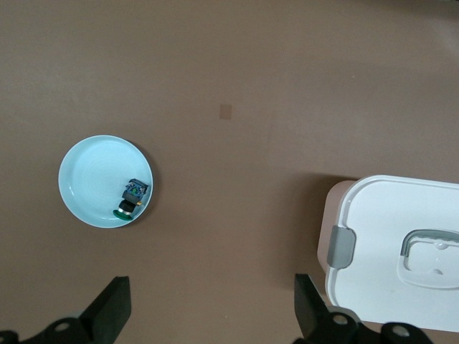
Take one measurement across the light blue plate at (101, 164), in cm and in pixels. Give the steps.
Actual size ≈ 18.3 cm
Opposite edges: (58, 181), (153, 181)
Apparent size = 153 - 58 = 95 px
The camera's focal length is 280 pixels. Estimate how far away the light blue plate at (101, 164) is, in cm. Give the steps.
Depth = focal length × actual size / apparent size = 280 × 18.3 / 95 = 53.9 cm
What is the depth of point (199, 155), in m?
0.558
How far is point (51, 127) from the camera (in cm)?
54.6
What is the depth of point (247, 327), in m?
0.600
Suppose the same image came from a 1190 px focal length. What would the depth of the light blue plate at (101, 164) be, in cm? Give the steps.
Depth = focal length × actual size / apparent size = 1190 × 18.3 / 95 = 229.2 cm
